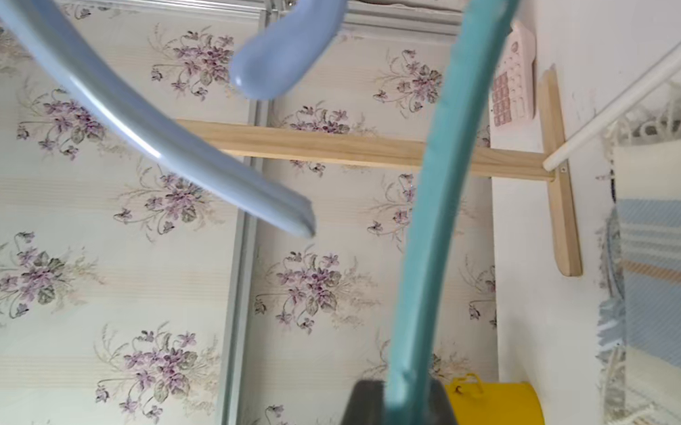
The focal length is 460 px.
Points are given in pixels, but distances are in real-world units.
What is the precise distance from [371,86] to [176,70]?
327 mm

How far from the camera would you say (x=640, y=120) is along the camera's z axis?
354mm

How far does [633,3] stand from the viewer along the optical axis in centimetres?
35.9

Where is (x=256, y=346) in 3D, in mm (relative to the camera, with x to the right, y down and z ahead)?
(-119, 180, 727)

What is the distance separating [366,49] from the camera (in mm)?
787

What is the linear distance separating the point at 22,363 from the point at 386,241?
530 mm

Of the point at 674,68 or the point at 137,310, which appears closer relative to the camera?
the point at 674,68

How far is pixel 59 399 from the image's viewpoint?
707 millimetres

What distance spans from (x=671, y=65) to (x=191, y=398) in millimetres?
700

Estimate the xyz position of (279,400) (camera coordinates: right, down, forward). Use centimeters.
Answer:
(-8.2, 24.9, 72.0)

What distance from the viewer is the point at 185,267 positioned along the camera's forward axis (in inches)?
28.92

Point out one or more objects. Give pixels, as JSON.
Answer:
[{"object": "teal hanger", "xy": [442, 162]}]

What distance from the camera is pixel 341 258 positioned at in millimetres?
747

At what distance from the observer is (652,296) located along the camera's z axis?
301mm

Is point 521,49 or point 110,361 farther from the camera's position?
point 110,361

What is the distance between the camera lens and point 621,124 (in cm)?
37.6

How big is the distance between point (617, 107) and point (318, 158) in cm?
29.0

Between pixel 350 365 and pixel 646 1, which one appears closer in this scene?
pixel 646 1
